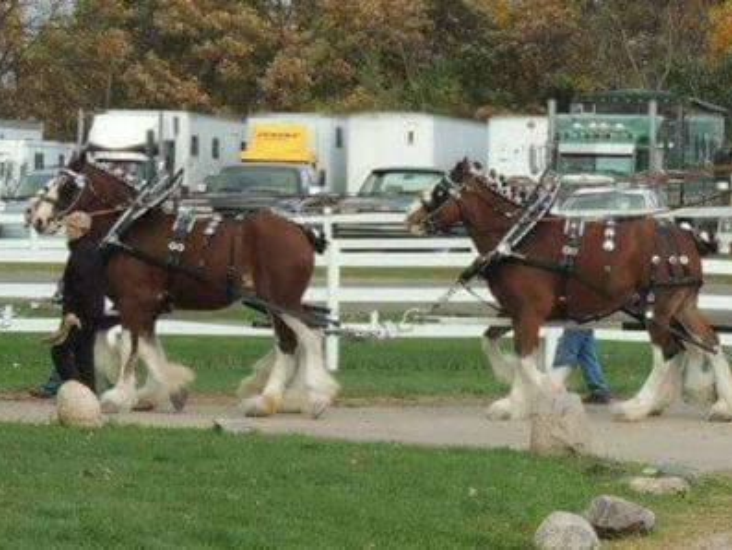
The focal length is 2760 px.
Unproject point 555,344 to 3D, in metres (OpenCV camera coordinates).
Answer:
(1.57, 0.57, 22.86)

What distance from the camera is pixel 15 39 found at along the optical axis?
2902 inches

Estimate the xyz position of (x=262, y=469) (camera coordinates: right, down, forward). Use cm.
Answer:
(-55, 105, 1486)

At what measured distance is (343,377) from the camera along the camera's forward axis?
24.4 metres

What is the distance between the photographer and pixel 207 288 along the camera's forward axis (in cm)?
2080

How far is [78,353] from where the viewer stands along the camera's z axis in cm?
2098

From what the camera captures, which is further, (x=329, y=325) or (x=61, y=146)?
(x=61, y=146)

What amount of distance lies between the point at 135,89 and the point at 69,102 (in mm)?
3757

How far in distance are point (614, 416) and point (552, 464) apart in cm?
459

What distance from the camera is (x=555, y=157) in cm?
5108

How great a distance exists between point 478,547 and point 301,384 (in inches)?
293

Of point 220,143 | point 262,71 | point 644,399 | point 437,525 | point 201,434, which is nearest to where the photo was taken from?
point 437,525

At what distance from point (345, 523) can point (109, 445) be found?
120 inches

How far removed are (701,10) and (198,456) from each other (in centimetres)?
5763

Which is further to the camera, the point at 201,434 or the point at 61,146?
the point at 61,146

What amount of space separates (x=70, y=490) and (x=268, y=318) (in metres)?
8.05

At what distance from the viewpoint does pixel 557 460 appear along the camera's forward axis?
16.1 meters

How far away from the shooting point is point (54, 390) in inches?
872

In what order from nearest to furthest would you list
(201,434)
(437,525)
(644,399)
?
(437,525)
(201,434)
(644,399)

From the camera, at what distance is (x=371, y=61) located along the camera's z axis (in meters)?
74.5

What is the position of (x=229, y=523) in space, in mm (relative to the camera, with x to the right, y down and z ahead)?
(-634, 1153, 12856)

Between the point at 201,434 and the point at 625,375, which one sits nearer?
the point at 201,434

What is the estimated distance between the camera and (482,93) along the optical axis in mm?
75381
